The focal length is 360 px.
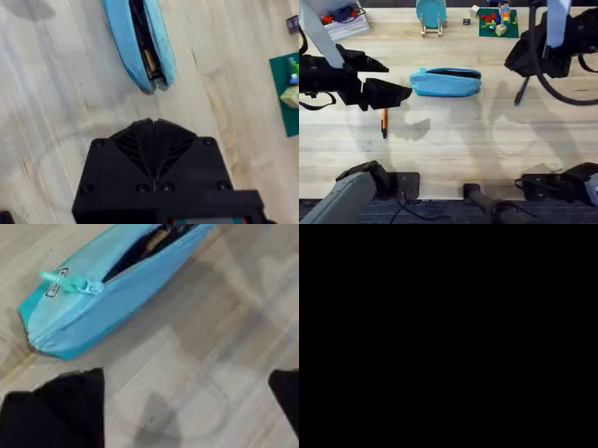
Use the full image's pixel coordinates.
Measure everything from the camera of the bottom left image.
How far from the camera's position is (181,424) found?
402mm

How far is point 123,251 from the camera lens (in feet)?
1.03

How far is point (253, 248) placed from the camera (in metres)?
0.50

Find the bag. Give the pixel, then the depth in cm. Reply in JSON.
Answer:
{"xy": [114, 268], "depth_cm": 33.1}

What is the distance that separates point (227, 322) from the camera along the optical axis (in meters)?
0.46

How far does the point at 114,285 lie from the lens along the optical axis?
30.8 centimetres

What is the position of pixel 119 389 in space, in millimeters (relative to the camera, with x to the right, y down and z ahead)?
(-33, 58, 386)

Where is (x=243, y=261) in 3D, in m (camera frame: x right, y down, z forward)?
(0.120, -0.096, 0.492)

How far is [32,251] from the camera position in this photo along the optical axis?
0.39 m

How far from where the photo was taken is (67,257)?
402 millimetres

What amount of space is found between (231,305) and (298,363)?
11.3 cm

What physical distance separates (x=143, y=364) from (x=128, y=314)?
0.06 m

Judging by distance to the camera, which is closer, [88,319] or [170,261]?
[88,319]

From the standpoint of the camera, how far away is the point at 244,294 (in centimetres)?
47.9

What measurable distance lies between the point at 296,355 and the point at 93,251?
0.30m

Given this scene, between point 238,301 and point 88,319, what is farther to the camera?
point 238,301

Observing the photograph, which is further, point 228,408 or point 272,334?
point 272,334

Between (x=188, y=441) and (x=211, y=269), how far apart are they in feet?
0.70
